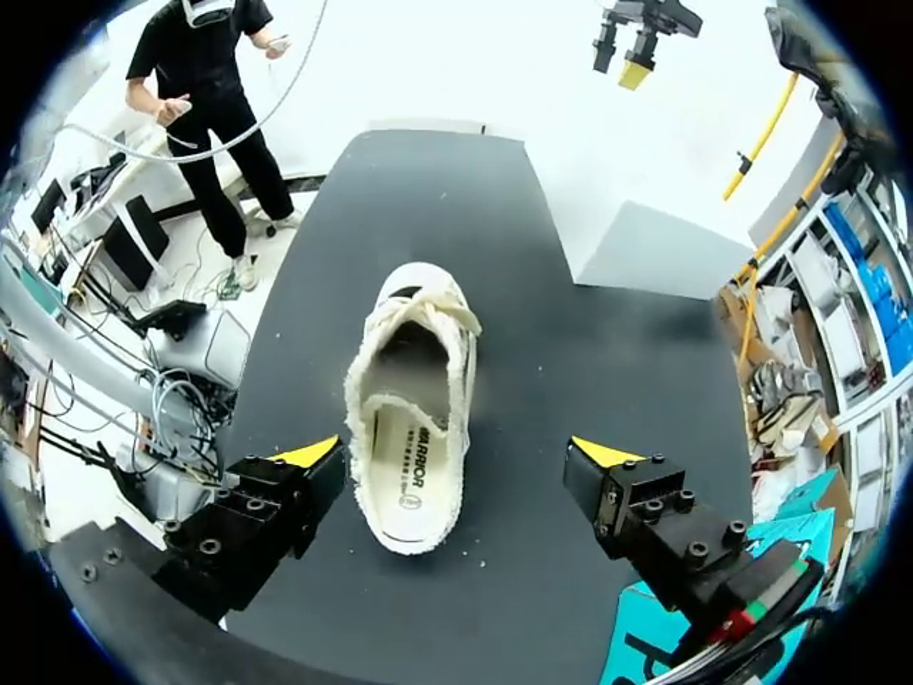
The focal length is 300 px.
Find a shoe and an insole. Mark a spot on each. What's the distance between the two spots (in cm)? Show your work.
Shoe: at (410, 434), depth ~ 23.4 cm
Insole: at (407, 471), depth ~ 21.9 cm
Difference across the image ~ 2.7 cm
Depth difference = 23.4 - 21.9 = 1.5 cm
Straight-line distance = sqrt(difference across the image**2 + depth difference**2) = sqrt(2.7**2 + 1.5**2) = 3.1 cm
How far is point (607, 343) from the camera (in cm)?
32.5
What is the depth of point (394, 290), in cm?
26.4
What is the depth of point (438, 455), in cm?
22.7
